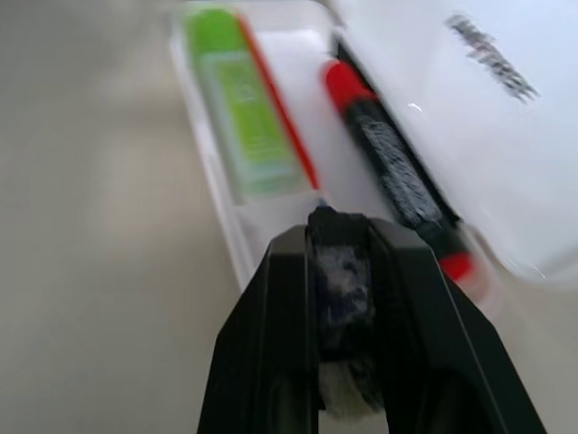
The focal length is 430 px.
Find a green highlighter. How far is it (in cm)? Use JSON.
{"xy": [259, 153], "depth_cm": 16.9}
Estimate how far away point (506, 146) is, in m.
0.165
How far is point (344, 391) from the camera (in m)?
0.073
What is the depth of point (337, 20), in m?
0.232
